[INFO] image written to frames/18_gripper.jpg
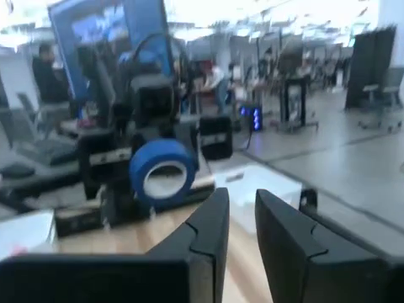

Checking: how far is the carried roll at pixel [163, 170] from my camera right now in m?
0.26 meters
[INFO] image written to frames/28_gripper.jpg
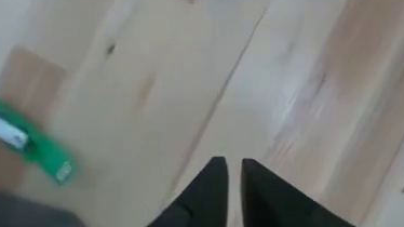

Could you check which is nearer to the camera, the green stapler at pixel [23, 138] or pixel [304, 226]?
pixel [304, 226]
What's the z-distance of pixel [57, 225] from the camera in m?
0.23 meters
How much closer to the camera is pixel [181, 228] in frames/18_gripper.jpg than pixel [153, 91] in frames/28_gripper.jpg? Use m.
0.15 meters
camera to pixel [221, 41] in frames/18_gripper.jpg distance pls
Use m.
5.05 meters
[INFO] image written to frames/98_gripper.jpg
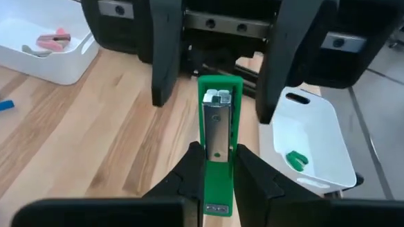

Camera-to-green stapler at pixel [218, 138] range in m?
0.09 meters
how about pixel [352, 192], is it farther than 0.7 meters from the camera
yes
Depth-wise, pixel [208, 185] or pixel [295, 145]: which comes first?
pixel [208, 185]
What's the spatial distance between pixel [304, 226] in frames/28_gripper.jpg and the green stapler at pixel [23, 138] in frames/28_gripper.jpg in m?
0.20 meters
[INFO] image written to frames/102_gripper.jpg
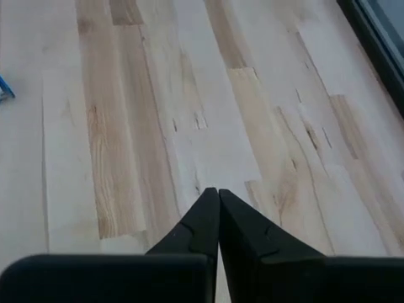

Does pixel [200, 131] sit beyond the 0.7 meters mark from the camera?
no
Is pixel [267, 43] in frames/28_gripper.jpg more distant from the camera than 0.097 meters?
yes
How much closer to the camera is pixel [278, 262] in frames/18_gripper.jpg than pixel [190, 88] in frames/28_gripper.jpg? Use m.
0.15 meters
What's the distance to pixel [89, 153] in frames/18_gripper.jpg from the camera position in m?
0.31 meters
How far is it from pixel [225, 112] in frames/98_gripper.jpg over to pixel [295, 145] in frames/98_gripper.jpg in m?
0.44 meters
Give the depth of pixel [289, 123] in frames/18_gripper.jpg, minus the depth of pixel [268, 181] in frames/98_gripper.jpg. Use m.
4.97 meters
